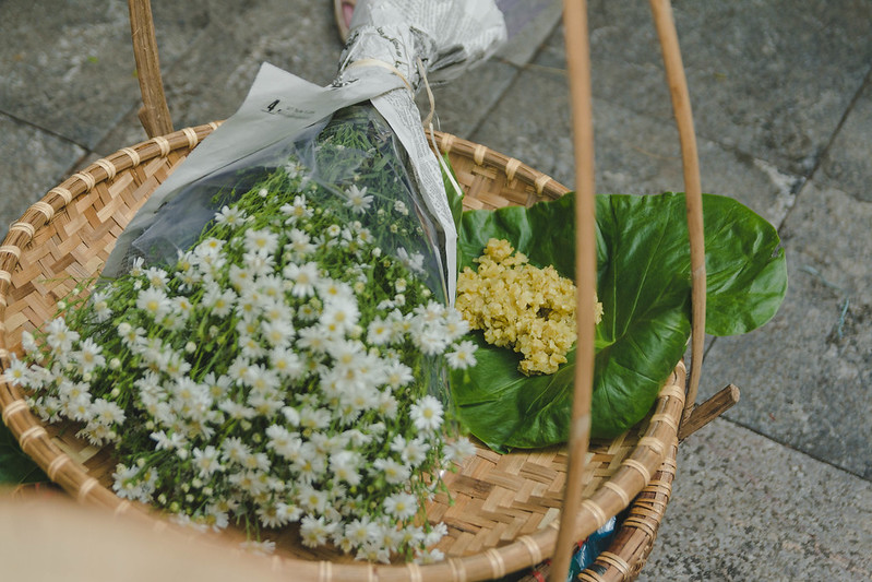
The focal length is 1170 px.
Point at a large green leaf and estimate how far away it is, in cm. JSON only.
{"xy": [625, 301], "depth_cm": 93.0}
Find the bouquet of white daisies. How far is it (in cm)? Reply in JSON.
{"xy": [276, 356], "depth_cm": 73.8}
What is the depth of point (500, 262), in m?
0.96
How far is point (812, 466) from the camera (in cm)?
116.1
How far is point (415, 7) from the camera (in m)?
0.99
